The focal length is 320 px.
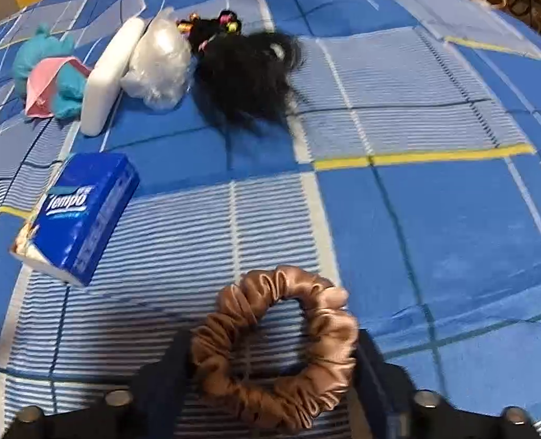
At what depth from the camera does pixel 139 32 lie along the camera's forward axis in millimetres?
209

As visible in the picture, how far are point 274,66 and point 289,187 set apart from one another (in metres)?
0.08

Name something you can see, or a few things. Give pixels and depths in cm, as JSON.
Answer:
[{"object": "blue checked bedspread", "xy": [457, 220], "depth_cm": 14.7}, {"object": "brown satin scrunchie", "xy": [274, 350], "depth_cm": 12.1}]

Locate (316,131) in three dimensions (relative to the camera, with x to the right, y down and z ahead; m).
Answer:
(0.028, -0.054, 0.190)

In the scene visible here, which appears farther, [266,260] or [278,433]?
[266,260]

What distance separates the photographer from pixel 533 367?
101 mm

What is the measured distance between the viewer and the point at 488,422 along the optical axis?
5.9cm

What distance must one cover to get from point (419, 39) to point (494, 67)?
8.0cm

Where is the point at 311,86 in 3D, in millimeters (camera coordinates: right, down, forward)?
(29, -95, 215)

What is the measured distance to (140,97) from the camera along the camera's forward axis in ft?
0.76

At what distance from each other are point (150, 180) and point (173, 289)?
0.242 feet

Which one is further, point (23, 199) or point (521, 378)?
point (23, 199)

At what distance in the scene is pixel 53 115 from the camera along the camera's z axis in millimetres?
240

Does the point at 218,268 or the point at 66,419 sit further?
the point at 218,268

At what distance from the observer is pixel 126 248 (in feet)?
0.51

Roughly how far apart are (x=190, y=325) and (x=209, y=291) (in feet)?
0.06

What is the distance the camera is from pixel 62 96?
215mm

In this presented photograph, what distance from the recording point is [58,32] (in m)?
0.43
